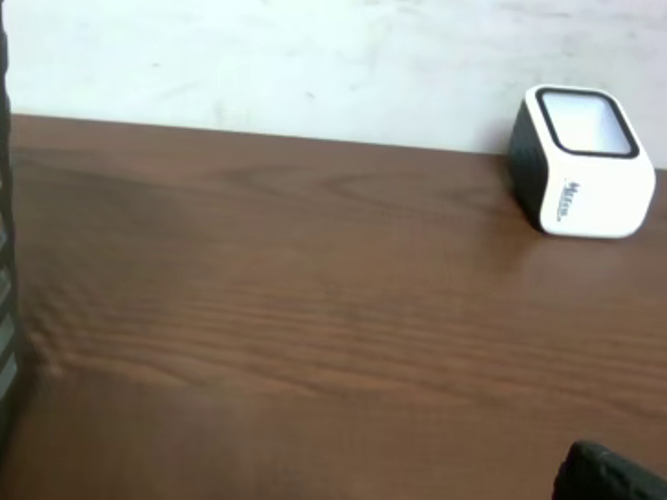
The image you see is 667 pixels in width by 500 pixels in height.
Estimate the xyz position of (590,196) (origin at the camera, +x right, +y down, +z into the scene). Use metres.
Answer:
(0.192, -0.040, 0.472)

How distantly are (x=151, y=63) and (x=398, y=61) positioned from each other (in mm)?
237

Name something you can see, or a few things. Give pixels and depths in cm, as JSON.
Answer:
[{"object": "scanner", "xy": [581, 165], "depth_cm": 46.3}]

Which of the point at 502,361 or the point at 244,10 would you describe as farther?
the point at 244,10

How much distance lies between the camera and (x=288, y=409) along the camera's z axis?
310 mm

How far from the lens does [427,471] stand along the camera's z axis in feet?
0.96

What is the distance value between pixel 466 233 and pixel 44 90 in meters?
0.42

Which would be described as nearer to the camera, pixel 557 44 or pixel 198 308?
pixel 198 308

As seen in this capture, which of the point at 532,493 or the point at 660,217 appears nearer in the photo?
the point at 532,493

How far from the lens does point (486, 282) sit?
0.44 m

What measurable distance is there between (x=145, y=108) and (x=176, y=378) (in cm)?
35.6

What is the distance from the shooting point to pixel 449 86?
1.965ft

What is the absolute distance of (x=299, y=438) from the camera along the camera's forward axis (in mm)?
295

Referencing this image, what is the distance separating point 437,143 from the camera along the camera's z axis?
0.63 metres

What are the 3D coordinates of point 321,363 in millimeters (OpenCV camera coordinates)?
(-8, 65, 342)

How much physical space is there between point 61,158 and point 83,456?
32.8 cm

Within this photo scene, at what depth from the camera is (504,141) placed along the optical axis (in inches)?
24.96

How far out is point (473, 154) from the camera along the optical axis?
0.63 m
